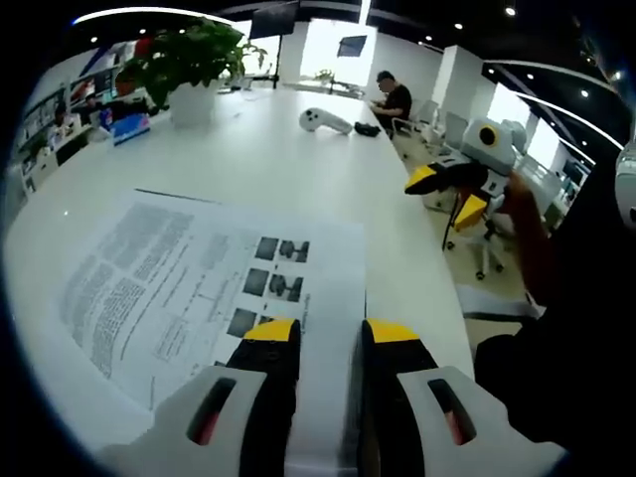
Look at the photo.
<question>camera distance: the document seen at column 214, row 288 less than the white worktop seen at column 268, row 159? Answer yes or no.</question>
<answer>yes</answer>
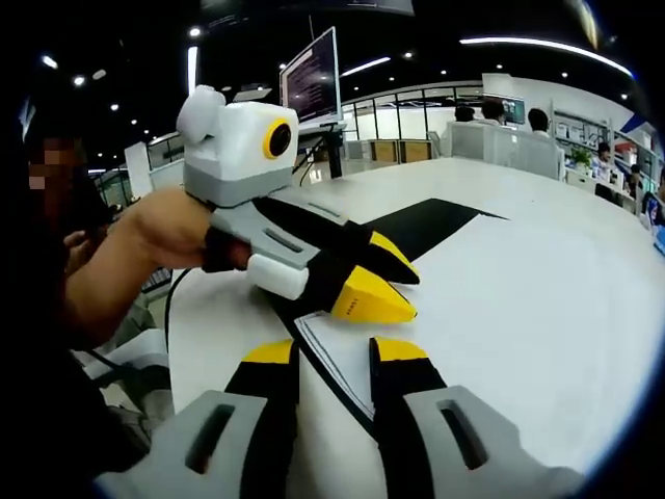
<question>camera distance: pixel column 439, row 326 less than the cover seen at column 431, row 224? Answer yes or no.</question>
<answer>yes</answer>
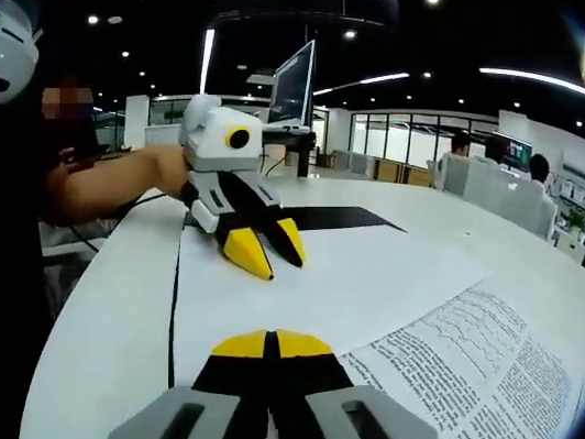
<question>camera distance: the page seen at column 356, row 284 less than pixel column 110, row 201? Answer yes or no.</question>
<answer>yes</answer>
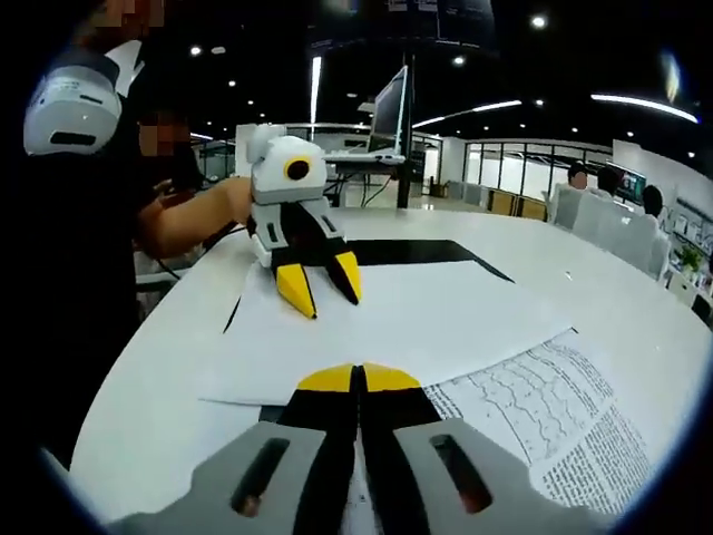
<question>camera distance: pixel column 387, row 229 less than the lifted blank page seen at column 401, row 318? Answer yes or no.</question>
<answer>no</answer>
